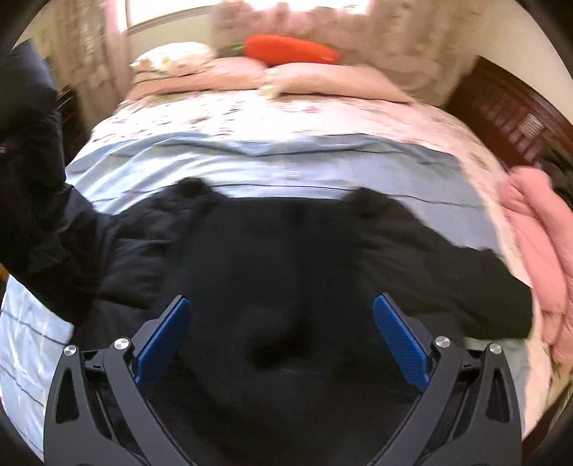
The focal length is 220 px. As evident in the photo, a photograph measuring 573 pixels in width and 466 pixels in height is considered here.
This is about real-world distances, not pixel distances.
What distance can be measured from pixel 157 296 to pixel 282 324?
167 mm

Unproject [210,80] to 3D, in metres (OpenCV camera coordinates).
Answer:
(-0.303, -0.639, 0.716)

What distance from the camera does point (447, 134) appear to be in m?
0.703

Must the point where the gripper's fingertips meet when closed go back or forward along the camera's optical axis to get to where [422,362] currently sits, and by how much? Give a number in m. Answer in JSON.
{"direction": "back", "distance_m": 0.071}

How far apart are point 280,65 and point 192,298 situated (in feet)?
3.286

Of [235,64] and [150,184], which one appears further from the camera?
[235,64]

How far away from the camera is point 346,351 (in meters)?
0.220

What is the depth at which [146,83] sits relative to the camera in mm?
679

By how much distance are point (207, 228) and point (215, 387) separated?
21.6cm

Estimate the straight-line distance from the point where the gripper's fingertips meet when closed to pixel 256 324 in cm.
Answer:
12.1

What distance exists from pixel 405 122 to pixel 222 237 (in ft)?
2.699

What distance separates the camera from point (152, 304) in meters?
0.241

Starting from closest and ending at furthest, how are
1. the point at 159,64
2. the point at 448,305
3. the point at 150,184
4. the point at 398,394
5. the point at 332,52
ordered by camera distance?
the point at 398,394
the point at 448,305
the point at 150,184
the point at 159,64
the point at 332,52

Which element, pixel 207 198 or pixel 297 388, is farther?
pixel 207 198

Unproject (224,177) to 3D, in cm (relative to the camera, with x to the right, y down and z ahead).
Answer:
(-12.0, -11.4, 42.6)

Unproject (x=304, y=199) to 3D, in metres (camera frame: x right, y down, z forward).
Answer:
(0.033, -0.055, 0.342)

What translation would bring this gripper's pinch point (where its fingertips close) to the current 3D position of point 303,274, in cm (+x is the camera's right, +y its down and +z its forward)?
(2.4, 1.3, 14.1)

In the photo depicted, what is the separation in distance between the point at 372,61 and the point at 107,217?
54.35 inches

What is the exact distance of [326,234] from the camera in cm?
30.8

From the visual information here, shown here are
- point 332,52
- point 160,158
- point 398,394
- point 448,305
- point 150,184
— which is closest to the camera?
point 398,394

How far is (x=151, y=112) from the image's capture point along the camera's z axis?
631 mm

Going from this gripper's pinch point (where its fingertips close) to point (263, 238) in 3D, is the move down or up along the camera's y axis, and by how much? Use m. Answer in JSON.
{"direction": "up", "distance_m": 0.030}

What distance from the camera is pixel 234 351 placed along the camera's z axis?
0.697ft

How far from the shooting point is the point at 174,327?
89 mm

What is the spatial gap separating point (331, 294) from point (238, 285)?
0.114 metres

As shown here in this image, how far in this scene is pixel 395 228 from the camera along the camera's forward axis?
1.072 feet
